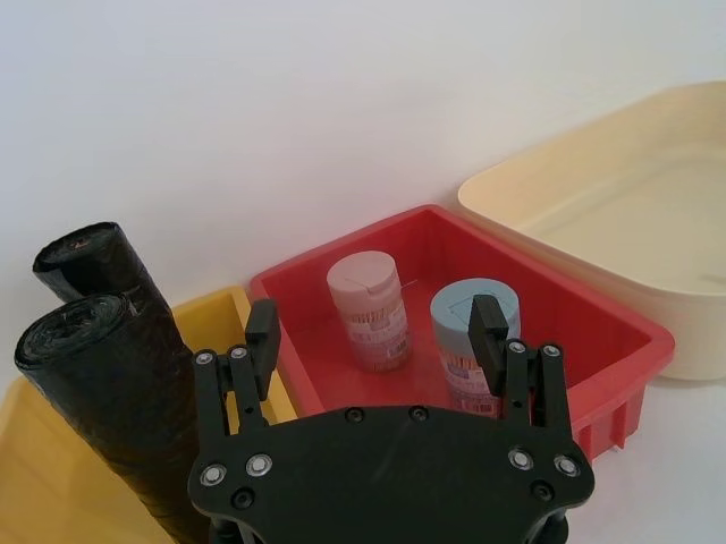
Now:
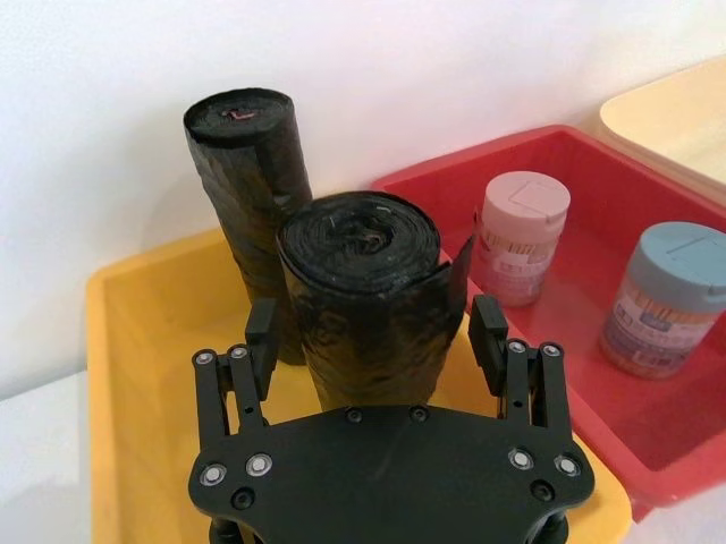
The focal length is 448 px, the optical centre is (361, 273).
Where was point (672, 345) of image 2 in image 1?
[479, 389]
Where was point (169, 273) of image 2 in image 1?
hidden
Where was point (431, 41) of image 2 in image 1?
[272, 162]
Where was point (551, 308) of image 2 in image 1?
[416, 369]
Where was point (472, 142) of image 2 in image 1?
[343, 231]
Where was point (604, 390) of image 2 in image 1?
hidden
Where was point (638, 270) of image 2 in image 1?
[431, 325]
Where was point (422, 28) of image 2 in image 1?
[261, 154]
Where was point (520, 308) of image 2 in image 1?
[387, 372]
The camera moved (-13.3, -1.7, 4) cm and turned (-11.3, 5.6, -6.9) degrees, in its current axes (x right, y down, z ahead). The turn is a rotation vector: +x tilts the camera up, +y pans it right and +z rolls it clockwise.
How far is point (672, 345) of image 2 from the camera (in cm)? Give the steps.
In image 1: (479, 389)
Lens distortion: small
Without the rotation = (479, 389) rotated by (11.3, -5.6, 6.9) degrees = (421, 307)
Shift in x = 421 − 672 = -251 px
Pixels from centre = 421 − 361 = 60 px
Depth = (focal length × move right − pixels from centre × move ahead) / shift = (448 × (-13.3) − 60 × 4) / (-251) = (-5958.4 − 240) / (-251) = -6198.4 / (-251) = 24.7 cm
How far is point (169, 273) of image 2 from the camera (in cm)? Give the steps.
In image 1: hidden, so can't triangulate
Estimated depth ≈ 29.0 cm
